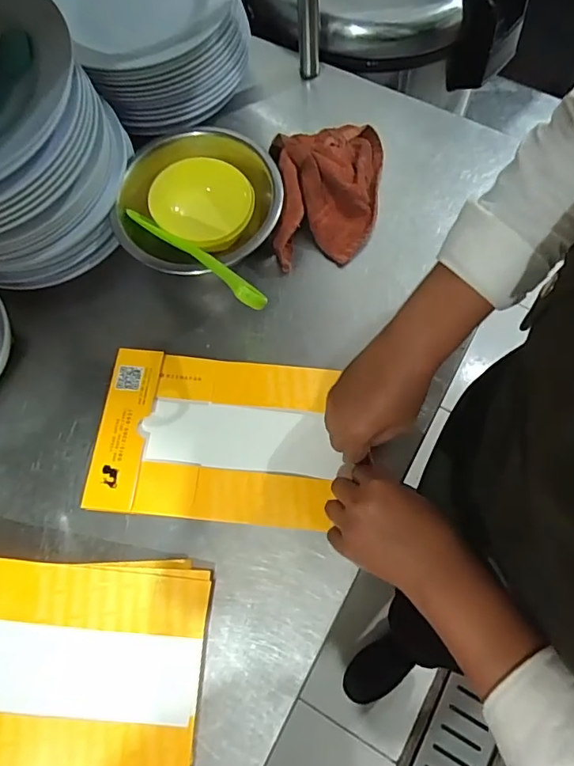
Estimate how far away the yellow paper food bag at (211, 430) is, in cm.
45.6
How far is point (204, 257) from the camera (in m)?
0.421
